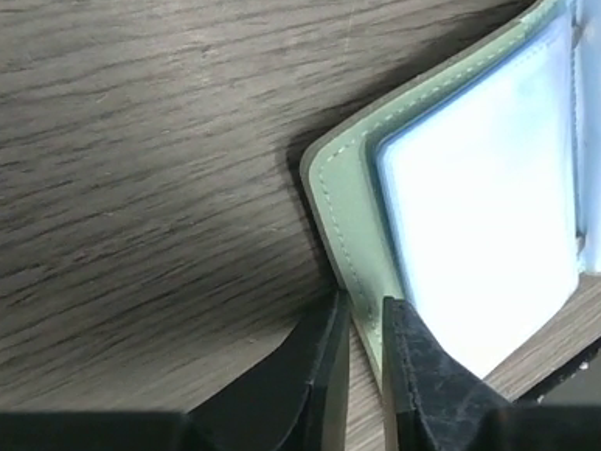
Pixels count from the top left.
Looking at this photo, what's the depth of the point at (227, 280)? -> Around 13.1 cm.
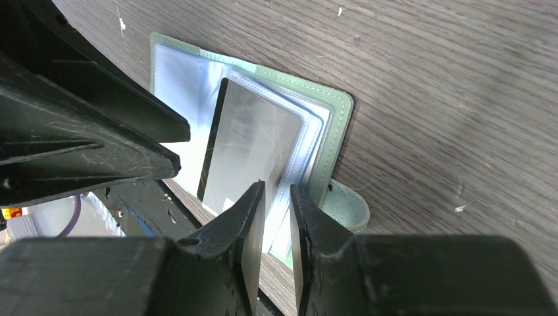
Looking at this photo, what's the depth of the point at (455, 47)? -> Around 10.0 cm.
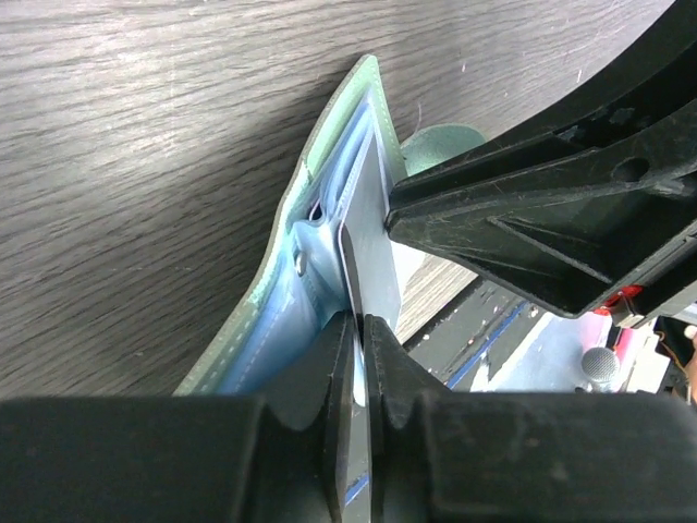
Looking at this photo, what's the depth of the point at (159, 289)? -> Around 12.8 cm.
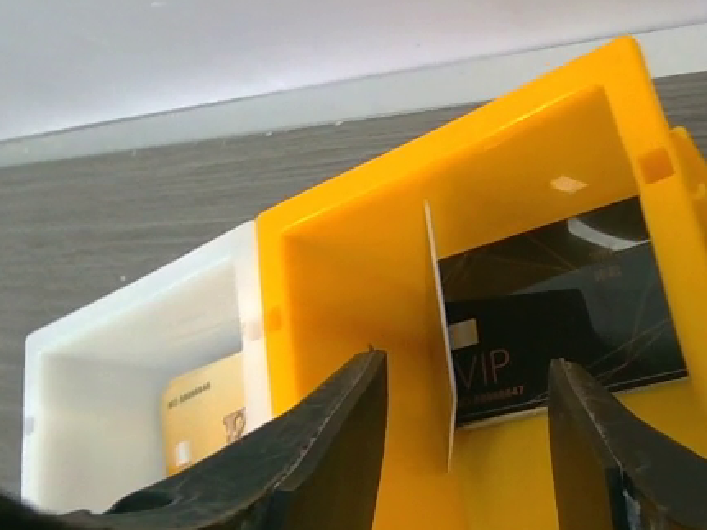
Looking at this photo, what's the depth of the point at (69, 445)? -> Around 27.0 cm.
